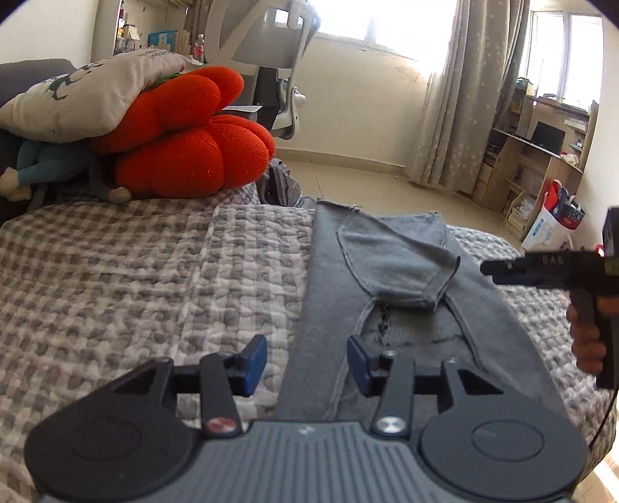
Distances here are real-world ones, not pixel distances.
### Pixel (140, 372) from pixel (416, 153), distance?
About 246.9 cm

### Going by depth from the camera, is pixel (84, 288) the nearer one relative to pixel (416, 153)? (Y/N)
Y

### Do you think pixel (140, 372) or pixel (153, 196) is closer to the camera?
Pixel (140, 372)

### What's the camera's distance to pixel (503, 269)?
About 25.0 cm

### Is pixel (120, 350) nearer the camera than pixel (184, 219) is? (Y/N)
Y

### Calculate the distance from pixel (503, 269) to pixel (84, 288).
About 47.6 cm

